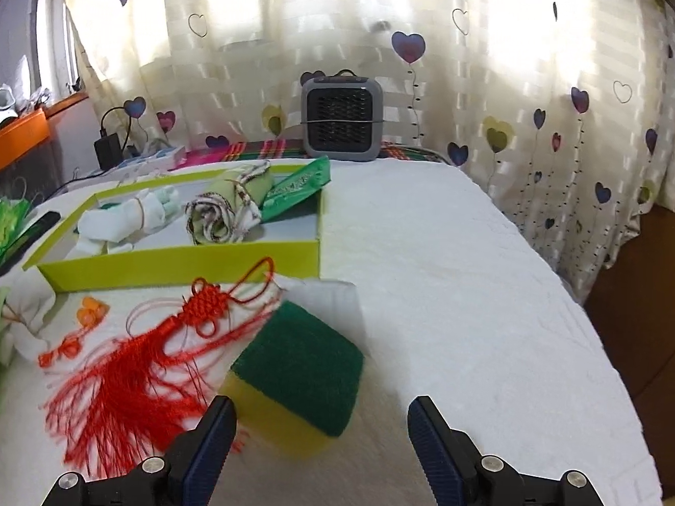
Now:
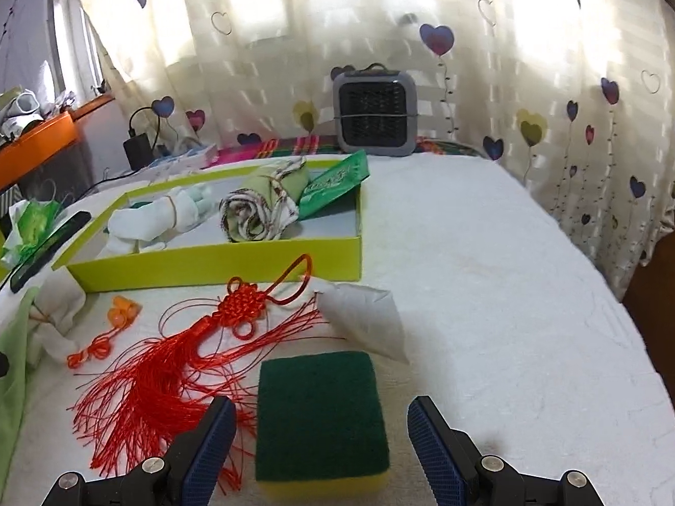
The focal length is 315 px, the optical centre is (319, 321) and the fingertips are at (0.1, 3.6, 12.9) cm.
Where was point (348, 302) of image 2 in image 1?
[313, 299]
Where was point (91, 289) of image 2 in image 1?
[60, 289]
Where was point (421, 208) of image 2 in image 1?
[381, 213]
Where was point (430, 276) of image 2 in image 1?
[388, 278]
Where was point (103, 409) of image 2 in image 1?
[74, 406]
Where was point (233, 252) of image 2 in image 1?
[197, 254]
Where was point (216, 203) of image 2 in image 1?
[182, 205]
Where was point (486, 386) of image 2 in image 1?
[441, 381]
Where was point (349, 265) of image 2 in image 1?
[309, 267]
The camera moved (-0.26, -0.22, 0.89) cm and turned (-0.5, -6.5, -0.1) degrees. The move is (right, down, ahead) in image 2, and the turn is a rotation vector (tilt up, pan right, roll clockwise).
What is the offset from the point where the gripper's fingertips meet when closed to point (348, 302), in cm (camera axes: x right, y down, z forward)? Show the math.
Match in image 1: (313, 299)
Lens distortion: small
Without the rotation = (313, 299) rotated by (0.5, 6.5, 0.1) degrees = (349, 296)
Parallax in y = 296 - 302 = -6 px, too small to triangulate
Depth by eye ≈ 14.1 cm
Right of the camera = (x - centre x) * depth / focal length = (348 - 319) * 14.1 / 315 = 1.3 cm
Down from the camera = (y - centre y) * depth / focal length = (302 - 321) * 14.1 / 315 = -0.9 cm
Offset = (right, down, depth) - fingertips = (1.3, -0.9, 14.1) - (0.1, 3.6, 12.9) = (1.2, -4.5, 1.2) cm
Between the fingers? no
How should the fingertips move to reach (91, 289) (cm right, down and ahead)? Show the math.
Match in image 1: (60, 289)
Lens distortion: too large to triangulate
Depth by eye ≈ 22.5 cm
Right of the camera ≈ -20.4 cm
Down from the camera ≈ -2.8 cm
Offset = (right, down, depth) - fingertips = (-20.4, -2.8, 22.5) - (0.1, 3.6, 12.9) = (-20.5, -6.4, 9.6) cm
Between the fingers? no
